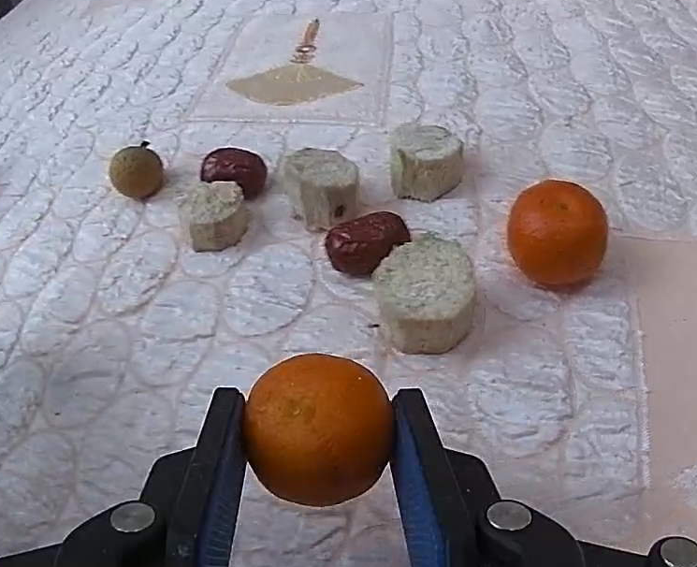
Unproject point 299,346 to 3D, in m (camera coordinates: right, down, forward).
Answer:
(-0.015, 0.020, 0.180)

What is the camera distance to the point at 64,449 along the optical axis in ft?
0.538

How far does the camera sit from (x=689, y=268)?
178 millimetres

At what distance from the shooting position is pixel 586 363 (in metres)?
0.161

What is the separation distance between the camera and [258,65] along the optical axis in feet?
1.029

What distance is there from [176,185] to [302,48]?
132 mm

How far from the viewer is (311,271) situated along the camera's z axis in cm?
20.2

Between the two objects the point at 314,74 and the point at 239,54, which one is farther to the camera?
the point at 239,54

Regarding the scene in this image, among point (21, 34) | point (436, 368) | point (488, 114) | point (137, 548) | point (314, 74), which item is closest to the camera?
point (137, 548)

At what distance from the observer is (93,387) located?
179 mm

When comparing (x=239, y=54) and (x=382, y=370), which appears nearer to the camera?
(x=382, y=370)

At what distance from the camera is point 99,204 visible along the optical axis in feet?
0.810

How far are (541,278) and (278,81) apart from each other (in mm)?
187

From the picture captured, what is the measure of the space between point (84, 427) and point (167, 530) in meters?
0.111

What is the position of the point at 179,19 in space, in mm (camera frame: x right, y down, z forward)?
(-125, -198, 387)

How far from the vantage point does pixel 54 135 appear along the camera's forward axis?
0.973 ft

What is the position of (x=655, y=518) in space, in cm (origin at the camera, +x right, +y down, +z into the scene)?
(8.1, 6.2, 12.7)

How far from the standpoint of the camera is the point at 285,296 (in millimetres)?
196

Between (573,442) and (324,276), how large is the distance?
100 mm

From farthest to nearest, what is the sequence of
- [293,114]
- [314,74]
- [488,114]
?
[314,74], [293,114], [488,114]

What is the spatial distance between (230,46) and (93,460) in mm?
271

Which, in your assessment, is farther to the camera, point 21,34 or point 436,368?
point 21,34
